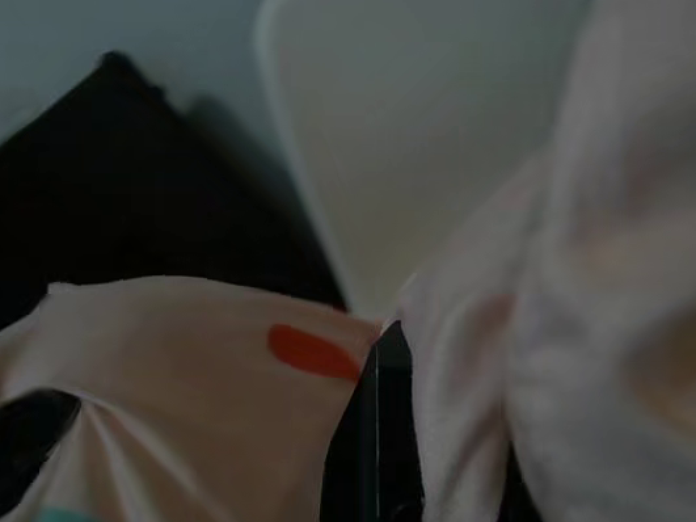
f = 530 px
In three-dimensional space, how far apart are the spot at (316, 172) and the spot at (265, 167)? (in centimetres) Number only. 43.3
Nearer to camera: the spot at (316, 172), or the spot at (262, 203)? spot at (316, 172)
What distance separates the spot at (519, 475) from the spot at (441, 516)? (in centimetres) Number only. 1.0
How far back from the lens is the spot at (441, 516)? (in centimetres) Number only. 6.2
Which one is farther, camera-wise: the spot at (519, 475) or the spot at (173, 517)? spot at (173, 517)
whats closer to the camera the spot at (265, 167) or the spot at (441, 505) spot at (441, 505)
